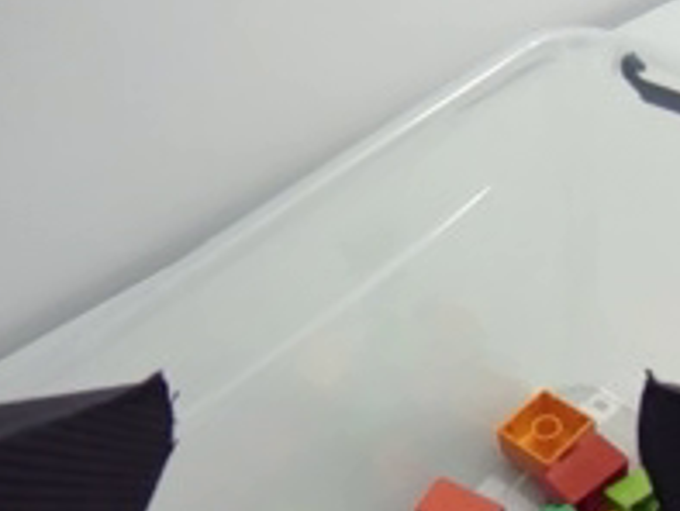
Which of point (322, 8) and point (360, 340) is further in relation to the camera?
point (322, 8)

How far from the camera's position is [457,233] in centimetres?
27.9

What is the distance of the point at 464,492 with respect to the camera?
0.31 metres

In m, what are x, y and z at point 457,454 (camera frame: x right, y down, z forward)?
(0.049, 0.086, 0.327)

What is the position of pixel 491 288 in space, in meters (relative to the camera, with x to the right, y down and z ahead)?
(0.059, 0.013, 0.302)

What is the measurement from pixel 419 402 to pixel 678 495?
0.680ft

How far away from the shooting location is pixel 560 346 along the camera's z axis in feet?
1.15

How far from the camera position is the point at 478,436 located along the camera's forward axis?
1.090 ft

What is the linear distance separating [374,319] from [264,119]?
0.918 feet

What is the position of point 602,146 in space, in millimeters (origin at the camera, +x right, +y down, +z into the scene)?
(103, -42, 293)

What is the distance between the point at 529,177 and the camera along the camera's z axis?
29.4cm

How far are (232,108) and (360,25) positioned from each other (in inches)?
4.17

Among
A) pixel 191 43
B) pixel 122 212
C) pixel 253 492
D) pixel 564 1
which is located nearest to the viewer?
pixel 253 492

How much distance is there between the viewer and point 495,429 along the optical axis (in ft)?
1.11

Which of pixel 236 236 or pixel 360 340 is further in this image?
pixel 360 340

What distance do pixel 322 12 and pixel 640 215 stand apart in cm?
28.2

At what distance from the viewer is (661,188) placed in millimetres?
283

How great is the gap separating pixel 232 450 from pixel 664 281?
0.18m

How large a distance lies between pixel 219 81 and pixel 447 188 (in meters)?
0.26

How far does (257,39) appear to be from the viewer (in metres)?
0.48

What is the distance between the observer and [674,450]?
3.76 inches

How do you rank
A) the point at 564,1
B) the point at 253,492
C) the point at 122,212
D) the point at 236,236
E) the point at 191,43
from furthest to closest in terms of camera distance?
the point at 564,1
the point at 122,212
the point at 191,43
the point at 253,492
the point at 236,236

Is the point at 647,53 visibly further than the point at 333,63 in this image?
No
